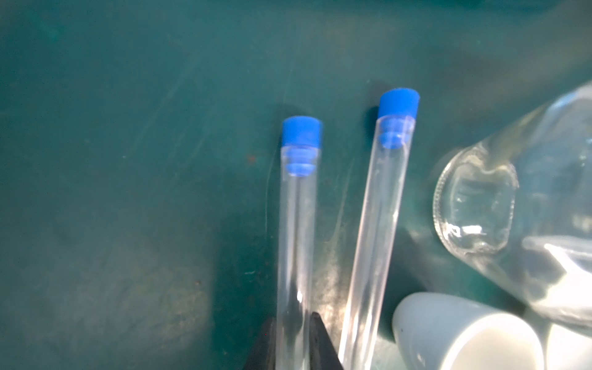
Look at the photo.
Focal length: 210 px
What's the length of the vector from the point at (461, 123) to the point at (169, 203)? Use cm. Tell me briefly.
Roughly 14.3 cm.
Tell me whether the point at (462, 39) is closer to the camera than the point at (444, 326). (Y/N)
N
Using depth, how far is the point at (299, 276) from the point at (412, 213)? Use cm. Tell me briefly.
About 6.3 cm, straight-line.
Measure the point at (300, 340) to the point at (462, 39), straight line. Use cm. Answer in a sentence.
That's roughly 15.2 cm.
